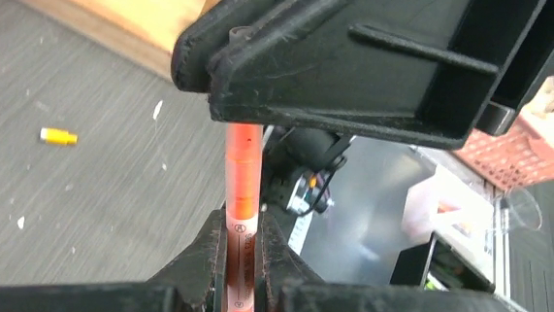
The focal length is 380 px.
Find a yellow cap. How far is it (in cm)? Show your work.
Pixel: (50, 135)
Edges: (40, 134), (76, 138)
Apparent span = sqrt((76 - 40)**2 + (138 - 134)**2) = 36 px
True span ~ 4.1 cm
Distance = focal length * true span / apparent span = 380 * 4.1 / 36 = 43.3 cm
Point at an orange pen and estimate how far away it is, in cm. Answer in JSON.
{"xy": [244, 138], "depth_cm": 9.9}
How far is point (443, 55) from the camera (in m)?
0.101
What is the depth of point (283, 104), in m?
0.087
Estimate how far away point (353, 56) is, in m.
0.091
